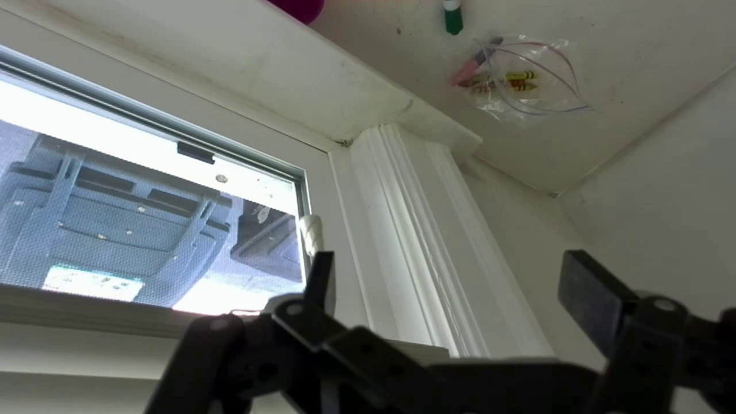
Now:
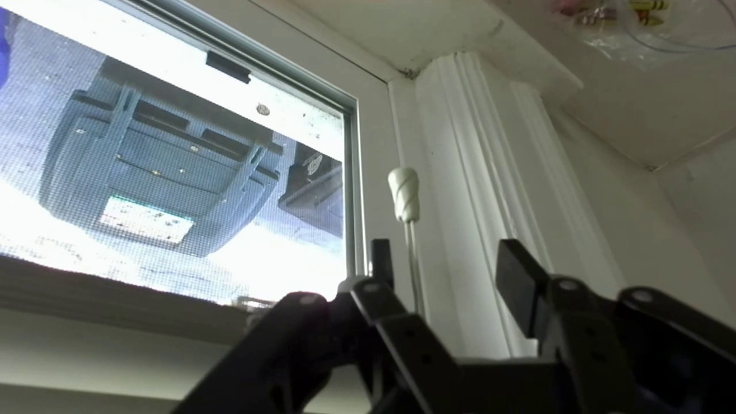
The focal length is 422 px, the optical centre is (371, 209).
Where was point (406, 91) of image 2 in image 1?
[343, 157]
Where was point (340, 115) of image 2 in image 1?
[291, 182]
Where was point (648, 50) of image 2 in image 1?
[524, 113]
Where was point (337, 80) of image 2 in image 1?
[286, 155]
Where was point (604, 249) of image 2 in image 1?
[504, 270]
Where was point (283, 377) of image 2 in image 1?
on the gripper
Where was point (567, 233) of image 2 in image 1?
[475, 260]
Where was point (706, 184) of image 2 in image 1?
[595, 206]
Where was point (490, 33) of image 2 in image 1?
[404, 108]
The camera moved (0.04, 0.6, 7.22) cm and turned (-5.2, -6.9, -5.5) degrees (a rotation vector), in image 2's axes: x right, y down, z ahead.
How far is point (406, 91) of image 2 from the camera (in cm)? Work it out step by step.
Same point in image 1: (343, 157)
Lens distortion: small
Without the rotation = (343, 157) rotated by (5.2, 6.9, 5.5) degrees = (401, 118)
Disparity in y = 118 - 91 = 27 px
Pixels from centre = 118 - 209 = -91 px
Depth = (focal length · move down - pixels from centre · move ahead) / disparity = (422 · 0.6 - (-91) · 7.22) / 27 = (253.2 - (-657.02)) / 27 = 910.22 / 27 = 33.7 cm
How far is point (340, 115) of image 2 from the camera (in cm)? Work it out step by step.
Same point in image 1: (291, 182)
Lens distortion: small
Without the rotation = (291, 182) rotated by (5.2, 6.9, 5.5) degrees = (347, 139)
Disparity in y = 139 - 115 = 24 px
Pixels from centre = 139 - 209 = -70 px
Depth = (focal length · move down - pixels from centre · move ahead) / disparity = (422 · 0.6 - (-70) · 7.22) / 24 = (253.2 - (-505.4)) / 24 = 758.6 / 24 = 31.6 cm
